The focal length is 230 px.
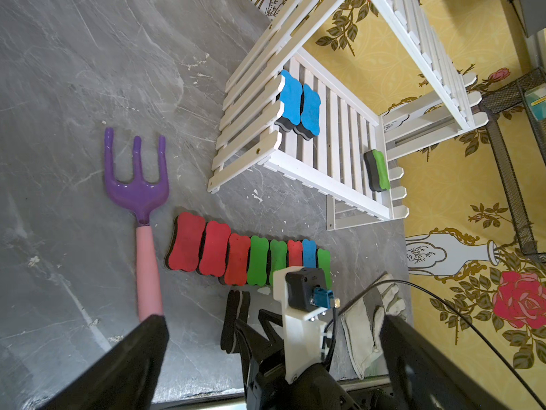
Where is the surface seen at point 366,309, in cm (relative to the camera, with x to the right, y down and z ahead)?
(21.5, 22.5, 53.8)

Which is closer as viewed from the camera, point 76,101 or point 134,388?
point 134,388

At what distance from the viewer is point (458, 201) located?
0.75 meters

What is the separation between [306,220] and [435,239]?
552mm

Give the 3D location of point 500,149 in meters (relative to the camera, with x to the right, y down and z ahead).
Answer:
(0.645, -0.147, 0.651)

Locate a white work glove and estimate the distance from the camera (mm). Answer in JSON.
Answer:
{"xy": [363, 320], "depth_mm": 522}

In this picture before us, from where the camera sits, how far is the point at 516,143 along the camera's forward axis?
0.67 metres

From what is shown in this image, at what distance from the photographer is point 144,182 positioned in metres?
0.30

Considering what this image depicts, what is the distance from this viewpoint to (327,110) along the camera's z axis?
0.40 m

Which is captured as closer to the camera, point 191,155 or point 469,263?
point 191,155

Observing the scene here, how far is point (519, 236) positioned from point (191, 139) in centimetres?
82.2

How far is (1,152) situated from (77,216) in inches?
3.45

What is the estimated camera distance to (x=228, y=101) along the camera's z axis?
389 millimetres

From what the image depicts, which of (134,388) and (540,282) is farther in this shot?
(540,282)

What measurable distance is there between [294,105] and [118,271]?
28.5 centimetres

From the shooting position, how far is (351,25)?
0.59 metres

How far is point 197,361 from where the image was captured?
0.30 m

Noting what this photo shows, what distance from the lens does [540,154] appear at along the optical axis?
0.63 meters

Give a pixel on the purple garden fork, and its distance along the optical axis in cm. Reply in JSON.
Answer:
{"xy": [134, 185], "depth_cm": 28.8}
